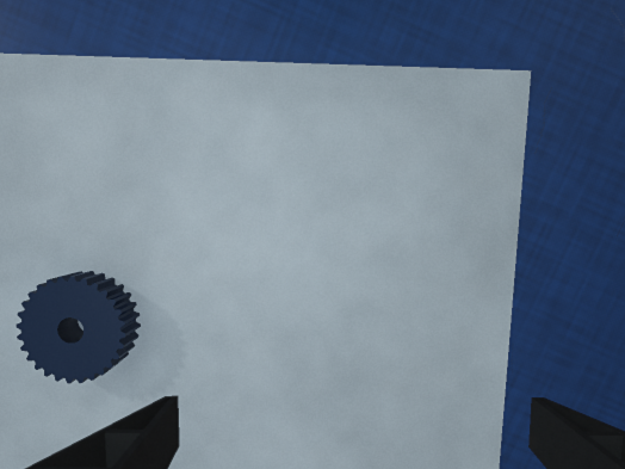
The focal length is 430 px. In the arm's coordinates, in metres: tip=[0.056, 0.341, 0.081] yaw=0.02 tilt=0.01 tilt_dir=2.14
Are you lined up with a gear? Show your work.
Gear: pixel (63, 333)
Going straight down, the gripper lands at: (335, 320)
Error right in the image ≈ -0.121 m
Error up in the image ≈ -0.004 m
Image right, in the arm's axes = (cos(yaw), sin(yaw)) = (cos(0.02), sin(0.02)) = (1.000, 0.020)
Image up, in the arm's axes = (-sin(yaw), cos(yaw)) = (-0.020, 1.000)
Move = error right × image right + error up × image up = -0.121 × (1.000, 0.020) + (-0.004) × (-0.020, 1.000) = (-0.121, -0.006) m
Target = tip + move = (0.056, 0.341) + (-0.121, -0.006) = (-0.065, 0.335) m
Distance to move = √((-0.121)² + (-0.006)²) = 0.121 m
Lined up (within 0.02 m)? 0.121 ≥ 0.02, so no
